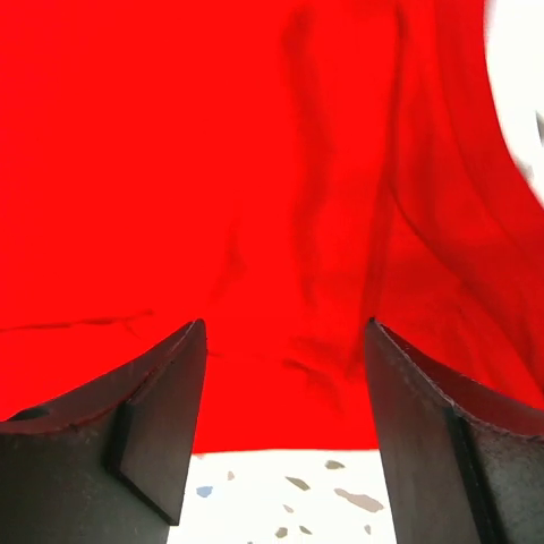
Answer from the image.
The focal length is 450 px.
The red cloth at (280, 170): still ahead of the fingertips after they advance 19 cm in the direction they face?
Answer:
No.
